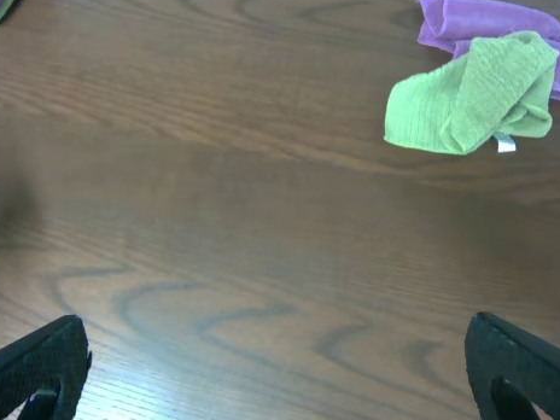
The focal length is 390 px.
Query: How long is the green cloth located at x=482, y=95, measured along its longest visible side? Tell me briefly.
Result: It comes to about 19.4 cm.
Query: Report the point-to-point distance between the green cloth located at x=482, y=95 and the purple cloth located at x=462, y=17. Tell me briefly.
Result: Straight line: 12.2 cm.
